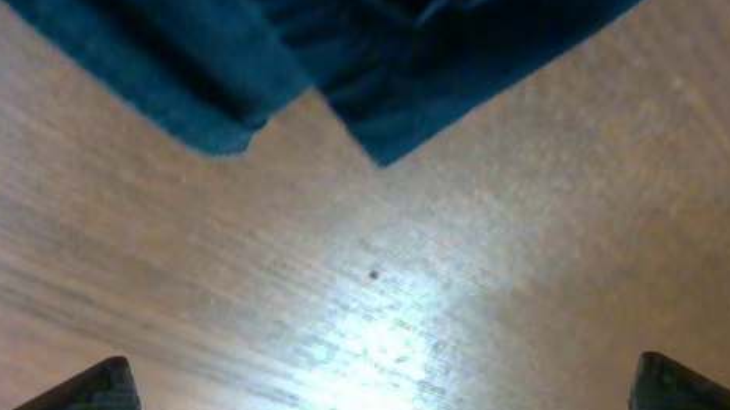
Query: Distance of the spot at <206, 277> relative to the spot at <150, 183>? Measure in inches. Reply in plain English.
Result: 1.4 inches
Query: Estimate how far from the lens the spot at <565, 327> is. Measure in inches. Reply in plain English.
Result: 7.4 inches from the camera.
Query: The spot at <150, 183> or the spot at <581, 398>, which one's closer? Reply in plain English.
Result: Closer: the spot at <150, 183>
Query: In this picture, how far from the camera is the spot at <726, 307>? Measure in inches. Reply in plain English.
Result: 7.7 inches.
